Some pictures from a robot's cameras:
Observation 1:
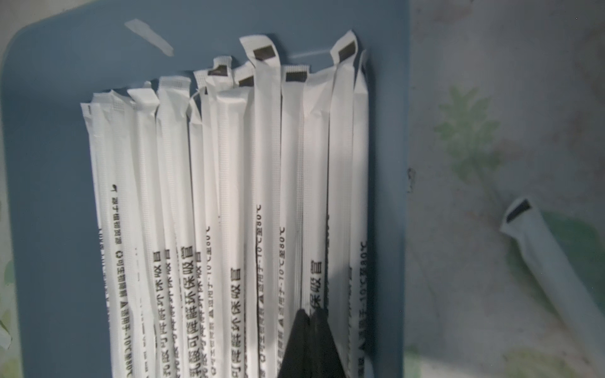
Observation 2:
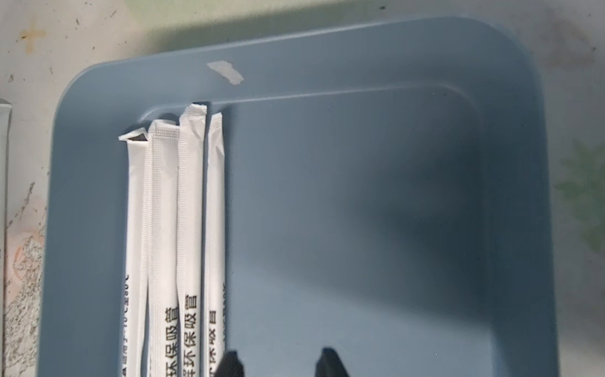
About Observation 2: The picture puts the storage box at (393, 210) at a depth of 15.7 centimeters.
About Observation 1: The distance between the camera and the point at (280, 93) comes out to 9.8 centimeters.
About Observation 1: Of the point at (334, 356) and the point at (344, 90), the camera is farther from the point at (344, 90).
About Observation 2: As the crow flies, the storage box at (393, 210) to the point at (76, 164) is 14.4 centimeters.
